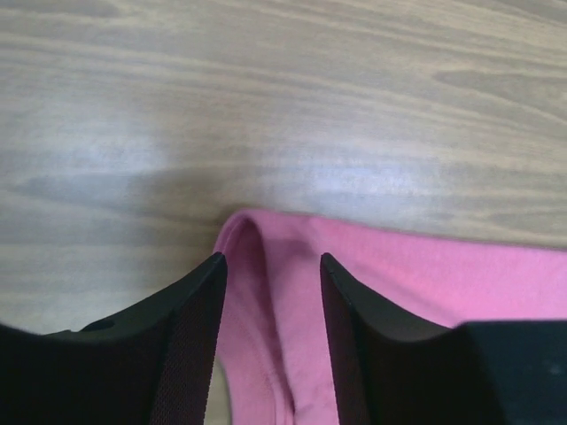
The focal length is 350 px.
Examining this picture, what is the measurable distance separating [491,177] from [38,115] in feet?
0.729

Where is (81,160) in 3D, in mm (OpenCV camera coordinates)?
(-83, -23, 141)

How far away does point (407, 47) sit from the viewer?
0.168m

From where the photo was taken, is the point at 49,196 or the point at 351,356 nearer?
the point at 351,356

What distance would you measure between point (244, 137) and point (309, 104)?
0.034 meters

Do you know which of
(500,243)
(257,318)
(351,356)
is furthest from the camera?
(500,243)

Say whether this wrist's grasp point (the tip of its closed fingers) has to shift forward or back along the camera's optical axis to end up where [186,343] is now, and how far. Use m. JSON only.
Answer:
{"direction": "back", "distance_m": 0.061}

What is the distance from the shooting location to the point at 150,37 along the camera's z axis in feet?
0.456

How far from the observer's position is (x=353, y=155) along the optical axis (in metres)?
0.171

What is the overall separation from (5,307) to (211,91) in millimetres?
125

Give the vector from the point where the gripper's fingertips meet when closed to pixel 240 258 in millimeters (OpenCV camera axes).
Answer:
(-15, 1, 14)

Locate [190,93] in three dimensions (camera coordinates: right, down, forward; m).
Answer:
(-0.041, -0.052, 0.147)

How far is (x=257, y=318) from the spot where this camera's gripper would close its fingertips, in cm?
4.0

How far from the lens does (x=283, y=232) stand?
0.541 ft

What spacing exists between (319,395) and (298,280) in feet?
0.232

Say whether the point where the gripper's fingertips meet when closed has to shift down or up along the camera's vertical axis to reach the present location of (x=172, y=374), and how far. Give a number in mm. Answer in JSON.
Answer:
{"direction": "down", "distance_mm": 17}

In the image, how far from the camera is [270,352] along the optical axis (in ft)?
0.587

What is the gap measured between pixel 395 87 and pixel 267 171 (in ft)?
0.251

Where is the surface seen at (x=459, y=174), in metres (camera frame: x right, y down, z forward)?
(0.095, -0.023, 0.189)

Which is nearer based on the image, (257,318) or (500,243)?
(257,318)

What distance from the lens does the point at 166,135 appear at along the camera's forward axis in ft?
0.483

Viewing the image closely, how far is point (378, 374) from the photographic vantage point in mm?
54

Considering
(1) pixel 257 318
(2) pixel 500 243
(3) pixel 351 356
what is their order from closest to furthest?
(3) pixel 351 356, (1) pixel 257 318, (2) pixel 500 243

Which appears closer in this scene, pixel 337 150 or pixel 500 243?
pixel 337 150

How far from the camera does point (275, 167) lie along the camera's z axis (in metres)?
0.162

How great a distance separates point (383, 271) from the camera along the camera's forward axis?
18.8 centimetres

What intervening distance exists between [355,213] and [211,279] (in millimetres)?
89
